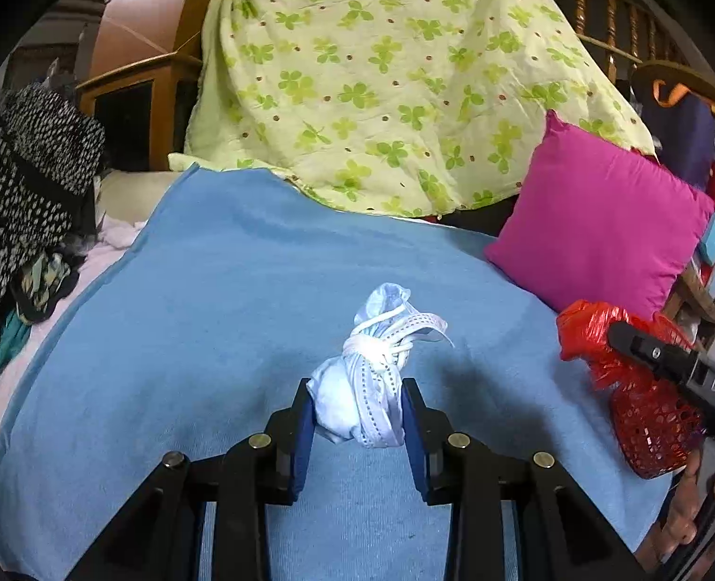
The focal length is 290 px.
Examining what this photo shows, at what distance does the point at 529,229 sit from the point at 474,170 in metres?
0.404

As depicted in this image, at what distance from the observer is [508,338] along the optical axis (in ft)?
1.139

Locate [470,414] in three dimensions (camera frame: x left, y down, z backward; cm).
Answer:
(-10.7, 11.5, -24.0)

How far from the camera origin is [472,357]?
30.5 cm

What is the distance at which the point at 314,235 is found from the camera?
51.3 cm

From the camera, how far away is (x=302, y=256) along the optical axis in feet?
1.478

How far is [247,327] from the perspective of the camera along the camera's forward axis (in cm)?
29.8

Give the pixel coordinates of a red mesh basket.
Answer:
[652, 432]

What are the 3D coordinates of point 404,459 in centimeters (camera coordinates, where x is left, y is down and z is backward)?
(-3.8, 13.2, -19.9)

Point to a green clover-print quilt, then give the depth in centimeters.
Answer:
(379, 93), 79.1 centimeters

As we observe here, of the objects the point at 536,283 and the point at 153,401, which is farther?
the point at 536,283

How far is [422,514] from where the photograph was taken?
160 millimetres

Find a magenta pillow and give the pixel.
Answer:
(601, 234)

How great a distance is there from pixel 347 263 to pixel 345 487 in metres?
0.332

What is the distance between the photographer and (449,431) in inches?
3.28

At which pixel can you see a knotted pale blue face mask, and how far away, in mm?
[369,390], 106 mm

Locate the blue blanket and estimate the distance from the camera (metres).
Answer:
[214, 319], 0.299 metres

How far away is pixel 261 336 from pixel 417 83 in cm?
94.6

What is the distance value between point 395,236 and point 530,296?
0.939 feet

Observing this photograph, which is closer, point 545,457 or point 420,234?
point 545,457

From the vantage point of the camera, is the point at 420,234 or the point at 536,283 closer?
the point at 536,283

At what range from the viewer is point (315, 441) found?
202 mm
